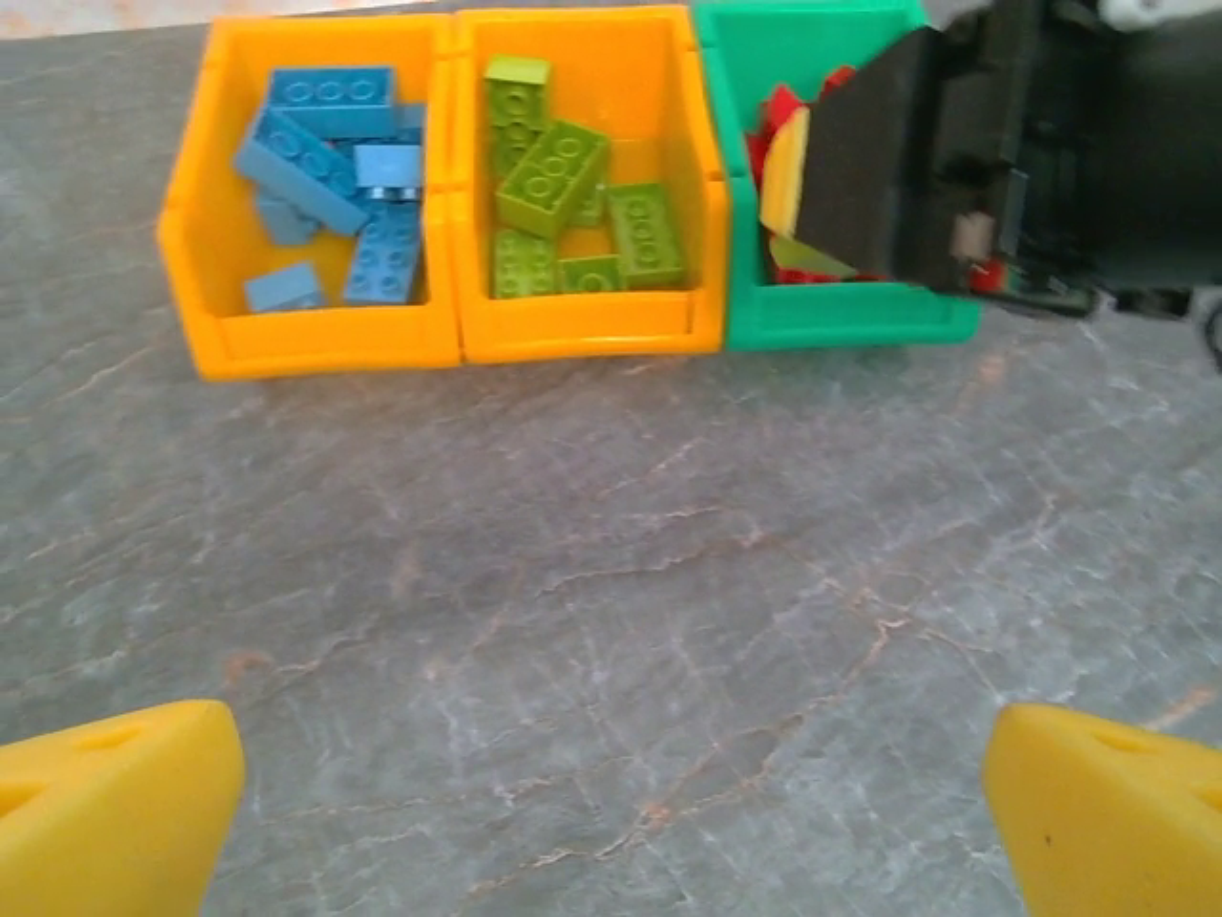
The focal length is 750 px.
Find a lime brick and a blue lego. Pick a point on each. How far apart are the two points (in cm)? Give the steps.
Lime brick: at (545, 190), depth ≈ 38.3 cm
Blue lego: at (281, 291), depth ≈ 35.5 cm
Difference across the image ≈ 13.6 cm
Depth difference = 38.3 - 35.5 = 2.8 cm
Total distance = sqrt(difference across the image^2 + depth difference^2) = sqrt(13.6^2 + 2.8^2) = 13.9 cm
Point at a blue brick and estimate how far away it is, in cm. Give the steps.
Location: (337, 104)
Edges: (270, 103), (394, 103)
Span in pixels = 394 - 270 = 124 px
Actual span ≈ 6.6 cm
Distance = focal length * actual span / span in pixels = 750 * 6.6 / 124 = 39.9 cm
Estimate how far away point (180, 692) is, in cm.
30.8
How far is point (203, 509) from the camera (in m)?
0.343
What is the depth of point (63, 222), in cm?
41.8
